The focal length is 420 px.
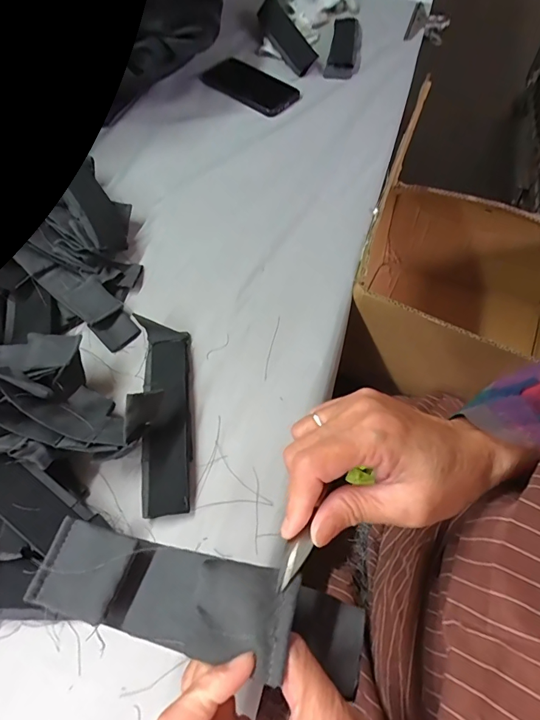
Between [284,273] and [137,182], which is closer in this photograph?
[284,273]

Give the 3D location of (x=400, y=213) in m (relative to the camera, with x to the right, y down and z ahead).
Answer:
(0.291, -0.326, 0.927)

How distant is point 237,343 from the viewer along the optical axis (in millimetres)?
470

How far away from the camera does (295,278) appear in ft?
1.65

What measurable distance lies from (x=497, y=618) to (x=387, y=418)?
96mm

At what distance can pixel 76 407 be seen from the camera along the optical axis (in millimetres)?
409

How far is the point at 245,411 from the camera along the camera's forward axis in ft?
1.42

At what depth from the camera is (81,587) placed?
0.23 meters

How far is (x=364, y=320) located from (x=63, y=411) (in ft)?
1.14

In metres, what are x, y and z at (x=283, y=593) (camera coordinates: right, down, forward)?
(0.006, 0.113, 0.202)

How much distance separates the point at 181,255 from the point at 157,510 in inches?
12.28

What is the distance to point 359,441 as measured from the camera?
20.9 centimetres

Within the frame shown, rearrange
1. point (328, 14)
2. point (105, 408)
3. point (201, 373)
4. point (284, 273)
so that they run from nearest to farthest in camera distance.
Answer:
point (105, 408)
point (201, 373)
point (284, 273)
point (328, 14)

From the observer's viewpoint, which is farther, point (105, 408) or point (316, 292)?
point (316, 292)

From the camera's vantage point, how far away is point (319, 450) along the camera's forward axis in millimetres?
208

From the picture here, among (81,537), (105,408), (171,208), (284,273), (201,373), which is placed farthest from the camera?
(171,208)

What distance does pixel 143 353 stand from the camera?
1.518 feet

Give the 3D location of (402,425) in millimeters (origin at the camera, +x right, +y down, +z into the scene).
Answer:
(68, 34, 213)

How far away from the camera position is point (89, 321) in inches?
18.56

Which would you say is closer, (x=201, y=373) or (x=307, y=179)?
(x=201, y=373)

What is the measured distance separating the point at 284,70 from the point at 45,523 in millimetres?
759

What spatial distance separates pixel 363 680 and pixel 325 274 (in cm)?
40.0

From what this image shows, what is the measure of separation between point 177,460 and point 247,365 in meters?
0.12
